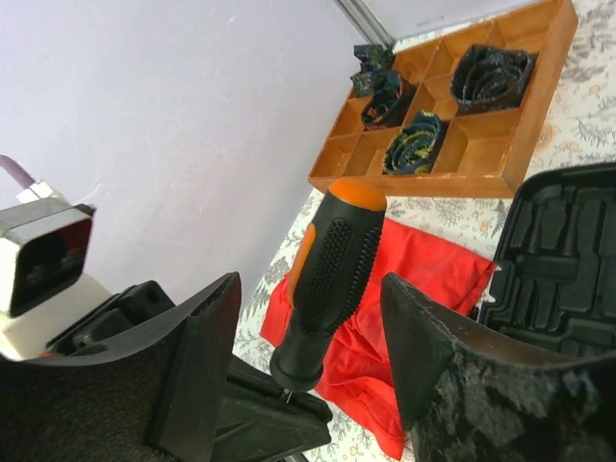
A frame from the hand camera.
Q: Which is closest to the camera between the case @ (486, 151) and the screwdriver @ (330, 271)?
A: The screwdriver.
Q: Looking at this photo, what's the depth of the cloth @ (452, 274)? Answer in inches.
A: ~16 inches.
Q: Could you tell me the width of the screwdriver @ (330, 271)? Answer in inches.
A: ~1 inch.
